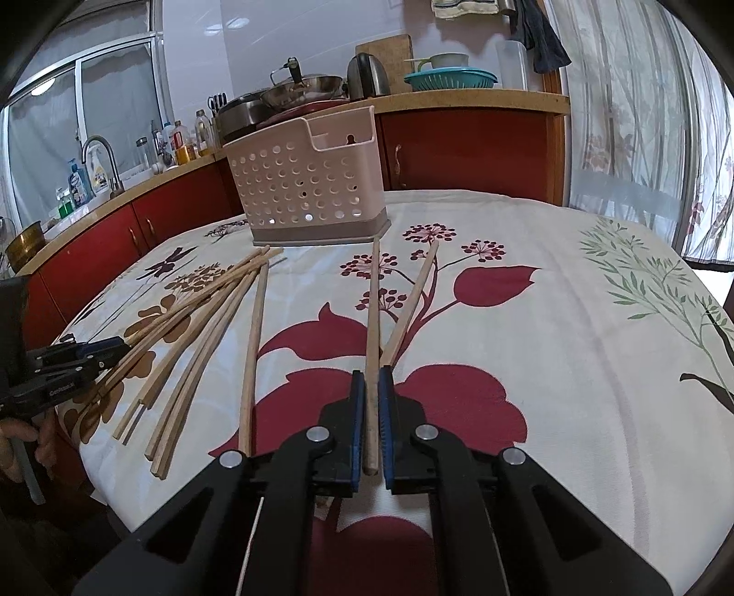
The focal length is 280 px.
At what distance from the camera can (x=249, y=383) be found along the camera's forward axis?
0.15m

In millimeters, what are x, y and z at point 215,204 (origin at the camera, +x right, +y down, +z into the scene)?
(-598, -407, 916)

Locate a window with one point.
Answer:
(87, 115)

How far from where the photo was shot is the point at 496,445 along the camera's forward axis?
104 mm

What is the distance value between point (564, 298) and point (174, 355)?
301mm

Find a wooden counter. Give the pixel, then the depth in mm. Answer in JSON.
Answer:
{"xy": [468, 99], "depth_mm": 396}

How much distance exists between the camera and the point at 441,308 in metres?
0.19

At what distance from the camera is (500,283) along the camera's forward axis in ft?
0.65

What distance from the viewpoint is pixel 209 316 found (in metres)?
0.23

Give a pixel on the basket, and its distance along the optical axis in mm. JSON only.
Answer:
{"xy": [305, 184], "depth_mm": 268}

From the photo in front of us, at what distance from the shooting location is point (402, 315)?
0.18m

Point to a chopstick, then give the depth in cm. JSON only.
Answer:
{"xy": [373, 321], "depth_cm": 18.2}

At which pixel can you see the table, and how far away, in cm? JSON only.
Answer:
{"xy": [574, 367], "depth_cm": 12.5}

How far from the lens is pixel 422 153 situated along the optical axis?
0.53 metres

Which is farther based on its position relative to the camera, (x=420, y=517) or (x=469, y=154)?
(x=469, y=154)

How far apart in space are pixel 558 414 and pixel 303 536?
0.12m

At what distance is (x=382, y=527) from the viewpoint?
3.33 inches

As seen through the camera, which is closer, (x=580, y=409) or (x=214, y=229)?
(x=580, y=409)

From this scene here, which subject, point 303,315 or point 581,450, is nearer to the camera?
point 581,450

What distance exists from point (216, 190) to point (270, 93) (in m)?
0.42

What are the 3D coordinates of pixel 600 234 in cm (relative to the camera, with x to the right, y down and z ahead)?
(27.7, -9.0, 24.5)

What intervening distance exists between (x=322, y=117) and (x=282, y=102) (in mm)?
771
